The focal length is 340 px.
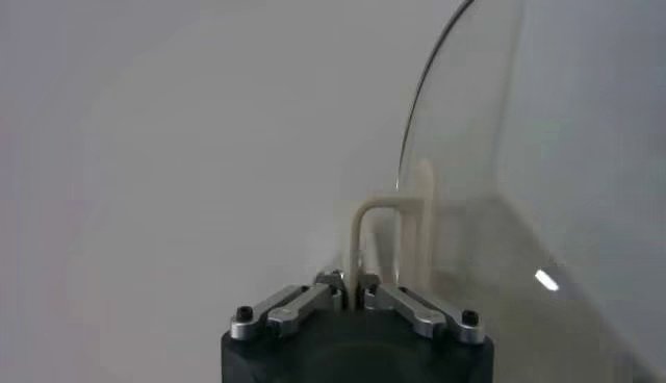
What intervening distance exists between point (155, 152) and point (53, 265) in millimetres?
326

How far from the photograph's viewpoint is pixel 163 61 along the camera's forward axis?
451 millimetres

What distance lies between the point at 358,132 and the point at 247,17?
0.211 m

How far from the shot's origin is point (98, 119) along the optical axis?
1.592 feet

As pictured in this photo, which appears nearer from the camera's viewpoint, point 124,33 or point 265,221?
point 124,33

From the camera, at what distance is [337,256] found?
0.588 metres

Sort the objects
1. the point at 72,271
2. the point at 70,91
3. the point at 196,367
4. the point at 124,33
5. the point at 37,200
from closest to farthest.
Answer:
the point at 124,33 → the point at 70,91 → the point at 37,200 → the point at 72,271 → the point at 196,367

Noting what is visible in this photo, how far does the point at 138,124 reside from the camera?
491mm

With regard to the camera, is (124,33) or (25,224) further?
(25,224)

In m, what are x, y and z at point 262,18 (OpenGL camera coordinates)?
(-0.091, 0.220, -0.429)

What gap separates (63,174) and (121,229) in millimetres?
121

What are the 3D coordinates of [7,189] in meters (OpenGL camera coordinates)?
(-0.514, 0.005, -0.534)

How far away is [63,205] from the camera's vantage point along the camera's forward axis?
0.554m

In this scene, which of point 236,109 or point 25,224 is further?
point 25,224

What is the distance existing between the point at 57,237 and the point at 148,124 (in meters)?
0.290

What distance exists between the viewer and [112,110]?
0.480 meters

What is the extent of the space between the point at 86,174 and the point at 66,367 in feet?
1.656

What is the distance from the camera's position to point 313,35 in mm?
440

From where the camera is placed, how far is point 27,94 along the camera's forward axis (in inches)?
18.26

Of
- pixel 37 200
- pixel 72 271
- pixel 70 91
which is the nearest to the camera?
pixel 70 91

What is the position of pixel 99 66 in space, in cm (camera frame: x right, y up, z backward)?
(-31.2, 16.8, -44.9)

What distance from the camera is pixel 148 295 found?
0.657 m

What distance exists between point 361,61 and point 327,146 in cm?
12.9
